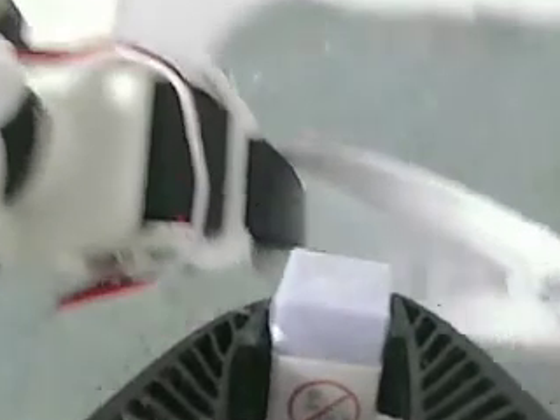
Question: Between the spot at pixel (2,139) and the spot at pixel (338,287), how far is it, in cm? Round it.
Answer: Around 8 centimeters, point to point.

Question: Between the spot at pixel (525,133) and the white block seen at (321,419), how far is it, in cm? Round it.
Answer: Around 38 centimeters, point to point.

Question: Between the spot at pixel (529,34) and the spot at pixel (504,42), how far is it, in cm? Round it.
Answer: Around 2 centimeters, point to point.

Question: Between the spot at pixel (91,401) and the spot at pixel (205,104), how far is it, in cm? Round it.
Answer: Around 36 centimeters, point to point.

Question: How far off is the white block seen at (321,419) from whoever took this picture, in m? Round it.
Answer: About 0.12 meters from the camera.

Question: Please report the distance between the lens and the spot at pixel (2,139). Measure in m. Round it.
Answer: Maybe 0.16 meters.

